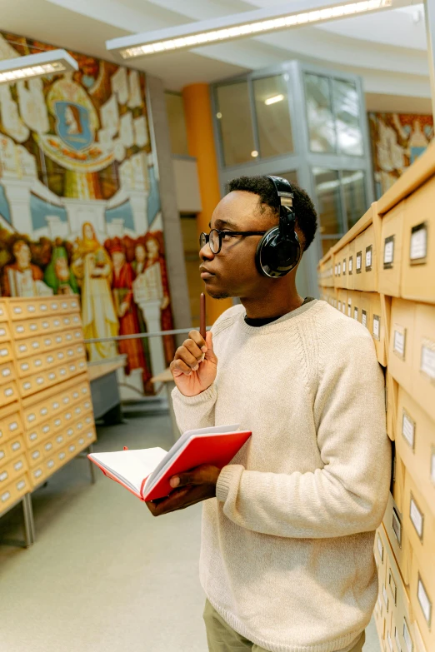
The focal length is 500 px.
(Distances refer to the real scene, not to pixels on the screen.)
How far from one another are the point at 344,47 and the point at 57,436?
10.2 meters

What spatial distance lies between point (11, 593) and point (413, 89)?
13.2 meters

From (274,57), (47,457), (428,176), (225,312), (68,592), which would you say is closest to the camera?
(428,176)

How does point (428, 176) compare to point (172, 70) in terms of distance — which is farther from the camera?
point (172, 70)

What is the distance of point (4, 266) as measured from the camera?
7.01 m

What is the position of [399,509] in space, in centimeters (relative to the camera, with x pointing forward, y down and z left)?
(115, 42, -42)

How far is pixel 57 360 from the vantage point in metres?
4.14

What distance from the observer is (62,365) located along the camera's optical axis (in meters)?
4.23

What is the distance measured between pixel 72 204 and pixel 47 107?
1.48 meters

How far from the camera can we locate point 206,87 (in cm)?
1022

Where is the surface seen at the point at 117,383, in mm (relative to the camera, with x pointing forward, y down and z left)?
(7230, 835, 1447)

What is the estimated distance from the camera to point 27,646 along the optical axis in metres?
2.58

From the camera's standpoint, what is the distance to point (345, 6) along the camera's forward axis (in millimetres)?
3809

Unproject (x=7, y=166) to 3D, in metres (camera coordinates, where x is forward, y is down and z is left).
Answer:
(7.06, -2.27, 2.98)

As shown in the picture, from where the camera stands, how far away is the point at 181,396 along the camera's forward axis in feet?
4.39

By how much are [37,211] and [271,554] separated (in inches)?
286

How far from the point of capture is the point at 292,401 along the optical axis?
3.70ft

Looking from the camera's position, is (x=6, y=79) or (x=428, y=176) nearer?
(x=428, y=176)

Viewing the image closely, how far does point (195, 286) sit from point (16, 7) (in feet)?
19.2

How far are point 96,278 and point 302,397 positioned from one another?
760cm

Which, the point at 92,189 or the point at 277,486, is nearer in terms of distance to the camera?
the point at 277,486

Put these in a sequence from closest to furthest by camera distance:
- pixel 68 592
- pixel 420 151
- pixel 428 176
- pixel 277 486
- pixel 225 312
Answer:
pixel 428 176
pixel 277 486
pixel 225 312
pixel 68 592
pixel 420 151

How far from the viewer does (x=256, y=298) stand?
1280 millimetres
